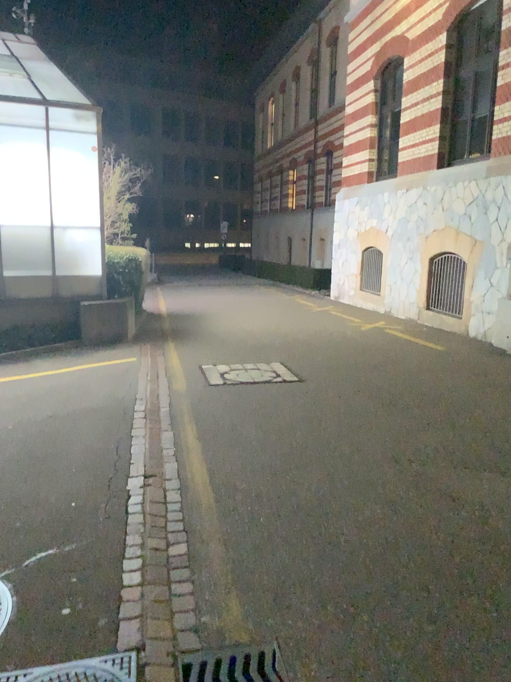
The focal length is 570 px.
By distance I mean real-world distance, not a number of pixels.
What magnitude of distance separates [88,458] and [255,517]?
1471 millimetres

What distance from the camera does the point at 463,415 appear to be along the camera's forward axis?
4.95 meters

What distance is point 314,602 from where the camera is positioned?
2.47 m

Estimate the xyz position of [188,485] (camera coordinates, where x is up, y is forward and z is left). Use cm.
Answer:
(-97, 364, 42)

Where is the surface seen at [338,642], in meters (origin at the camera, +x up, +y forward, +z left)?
(-1.21, 2.22, -0.33)

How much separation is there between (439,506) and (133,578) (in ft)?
5.93

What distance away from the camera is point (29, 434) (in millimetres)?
4629

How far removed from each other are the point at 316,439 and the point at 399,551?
1638 mm

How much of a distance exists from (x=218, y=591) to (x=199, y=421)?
237 cm

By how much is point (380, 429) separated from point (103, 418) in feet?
7.80

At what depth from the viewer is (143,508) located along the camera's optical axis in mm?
3295

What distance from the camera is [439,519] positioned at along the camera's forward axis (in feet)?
10.4

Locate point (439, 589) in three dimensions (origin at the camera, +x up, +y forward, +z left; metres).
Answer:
(-1.16, 2.56, -0.84)

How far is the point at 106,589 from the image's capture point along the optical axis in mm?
2547

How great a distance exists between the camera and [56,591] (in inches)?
99.6

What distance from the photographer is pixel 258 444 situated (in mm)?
4359

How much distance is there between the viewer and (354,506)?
3352mm

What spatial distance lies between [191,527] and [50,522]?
801mm
